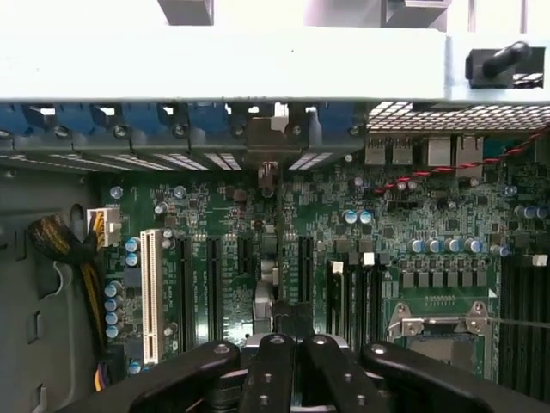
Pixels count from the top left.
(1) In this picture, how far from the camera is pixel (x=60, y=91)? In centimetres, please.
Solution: 7.6 centimetres
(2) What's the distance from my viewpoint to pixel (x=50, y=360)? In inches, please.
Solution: 7.1 inches
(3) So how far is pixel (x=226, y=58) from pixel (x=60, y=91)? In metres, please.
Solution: 0.038 metres
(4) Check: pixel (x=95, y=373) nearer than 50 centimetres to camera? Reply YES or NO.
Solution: YES
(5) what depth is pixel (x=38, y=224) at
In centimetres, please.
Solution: 15.9 centimetres
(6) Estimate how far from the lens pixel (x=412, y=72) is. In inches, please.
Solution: 3.1 inches
